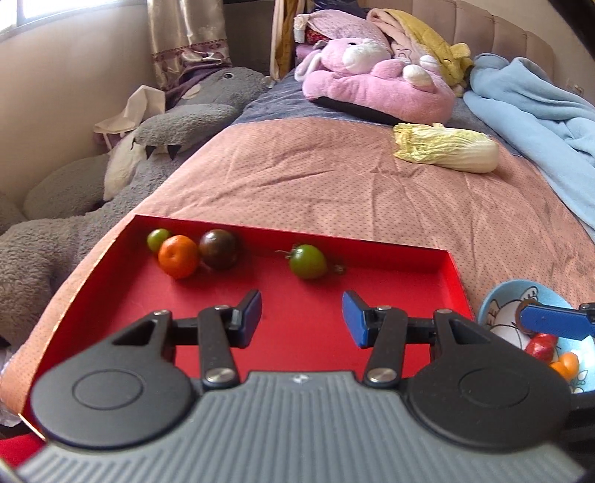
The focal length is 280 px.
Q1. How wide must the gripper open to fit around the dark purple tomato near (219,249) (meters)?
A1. 0.036 meters

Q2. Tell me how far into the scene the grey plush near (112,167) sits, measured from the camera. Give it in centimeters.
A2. 74.8 centimeters

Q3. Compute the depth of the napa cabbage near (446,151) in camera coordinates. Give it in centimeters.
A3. 42.2 centimeters

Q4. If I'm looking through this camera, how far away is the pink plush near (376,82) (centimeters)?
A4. 52.0 centimeters

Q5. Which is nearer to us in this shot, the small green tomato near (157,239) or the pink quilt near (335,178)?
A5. the small green tomato

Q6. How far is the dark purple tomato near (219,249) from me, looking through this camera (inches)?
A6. 9.3 inches

